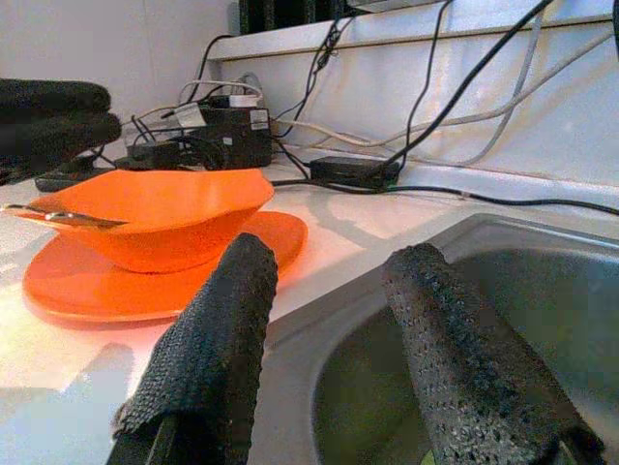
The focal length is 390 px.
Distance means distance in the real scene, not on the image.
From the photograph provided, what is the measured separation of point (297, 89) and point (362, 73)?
0.151 m

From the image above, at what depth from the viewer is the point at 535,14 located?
37.5 centimetres

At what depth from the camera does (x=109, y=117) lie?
0.203 metres

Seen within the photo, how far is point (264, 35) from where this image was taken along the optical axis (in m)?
0.711

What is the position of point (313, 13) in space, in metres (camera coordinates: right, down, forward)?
(0.009, -0.386, 0.693)

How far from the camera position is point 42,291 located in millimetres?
270

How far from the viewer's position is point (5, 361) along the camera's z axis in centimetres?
21.7

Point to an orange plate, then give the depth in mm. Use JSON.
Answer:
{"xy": [91, 289], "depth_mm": 275}

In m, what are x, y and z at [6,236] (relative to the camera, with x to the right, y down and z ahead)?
(-0.322, 0.010, 0.410)

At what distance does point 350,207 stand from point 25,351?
1.168ft

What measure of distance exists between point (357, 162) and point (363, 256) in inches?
10.78

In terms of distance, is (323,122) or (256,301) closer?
(256,301)

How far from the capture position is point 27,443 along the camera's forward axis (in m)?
0.166

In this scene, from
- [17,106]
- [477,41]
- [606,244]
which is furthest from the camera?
[477,41]

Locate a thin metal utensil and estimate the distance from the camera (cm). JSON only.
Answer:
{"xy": [61, 216], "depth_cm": 22.6}

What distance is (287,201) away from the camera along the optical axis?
520 mm

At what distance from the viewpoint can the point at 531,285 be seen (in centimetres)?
37.1

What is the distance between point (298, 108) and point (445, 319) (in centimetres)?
67.8

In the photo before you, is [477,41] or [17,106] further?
[477,41]
